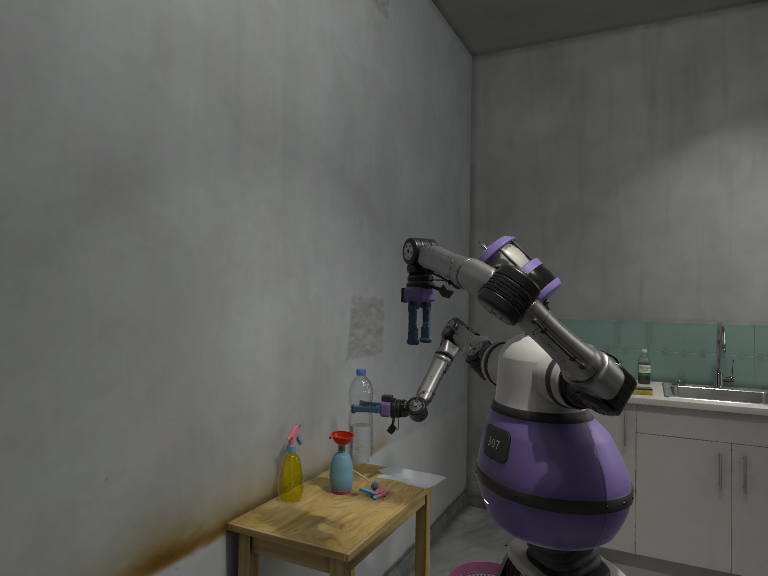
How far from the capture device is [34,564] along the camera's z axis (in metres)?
1.057

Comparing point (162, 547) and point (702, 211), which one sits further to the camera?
point (702, 211)

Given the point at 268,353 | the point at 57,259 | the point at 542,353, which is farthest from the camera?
the point at 268,353

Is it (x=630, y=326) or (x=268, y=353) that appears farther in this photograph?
(x=630, y=326)

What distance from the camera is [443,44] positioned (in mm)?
3128

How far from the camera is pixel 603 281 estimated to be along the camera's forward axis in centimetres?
323.3

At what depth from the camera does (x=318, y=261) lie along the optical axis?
1.959 m

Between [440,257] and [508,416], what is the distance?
0.453 meters

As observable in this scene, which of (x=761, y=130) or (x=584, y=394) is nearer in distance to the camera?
(x=584, y=394)

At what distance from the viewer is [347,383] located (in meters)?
2.154

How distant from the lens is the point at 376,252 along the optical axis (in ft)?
7.795

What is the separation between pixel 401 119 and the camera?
260.5 cm

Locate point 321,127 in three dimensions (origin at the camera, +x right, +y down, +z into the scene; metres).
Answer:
(-0.229, -0.587, 1.970)

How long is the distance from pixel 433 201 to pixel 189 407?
1.942 metres

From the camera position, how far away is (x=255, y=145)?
1.641 meters

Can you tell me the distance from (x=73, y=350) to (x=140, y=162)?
457mm

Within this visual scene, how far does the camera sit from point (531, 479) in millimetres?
1259

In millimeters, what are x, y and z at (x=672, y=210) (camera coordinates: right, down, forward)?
(1650, -443, 3080)

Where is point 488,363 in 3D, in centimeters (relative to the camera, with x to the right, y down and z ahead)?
(29.4, 21.2, 151.3)

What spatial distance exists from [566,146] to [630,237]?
685 millimetres

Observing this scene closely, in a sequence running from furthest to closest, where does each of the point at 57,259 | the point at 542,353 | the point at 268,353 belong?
the point at 268,353 > the point at 542,353 > the point at 57,259

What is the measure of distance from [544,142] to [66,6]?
2859 mm

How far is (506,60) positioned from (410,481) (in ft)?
9.198
